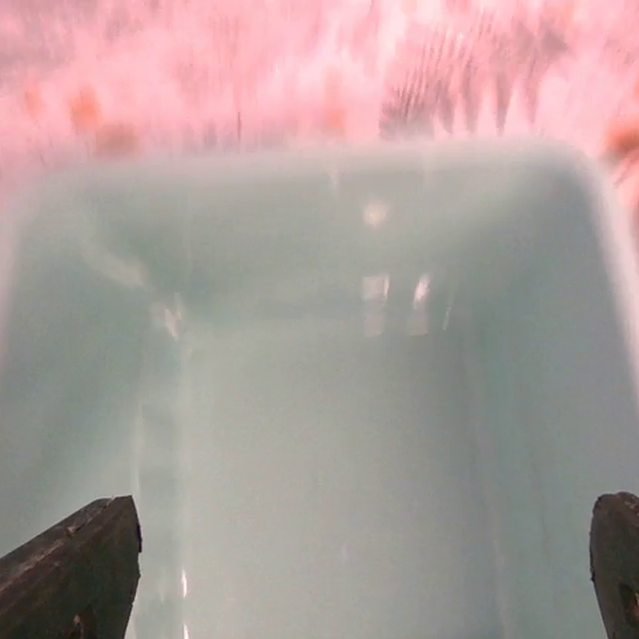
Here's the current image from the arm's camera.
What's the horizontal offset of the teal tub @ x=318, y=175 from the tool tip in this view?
left 1.6cm
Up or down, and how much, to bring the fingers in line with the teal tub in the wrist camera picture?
up 3.0cm
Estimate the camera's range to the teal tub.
roughly 20.8cm
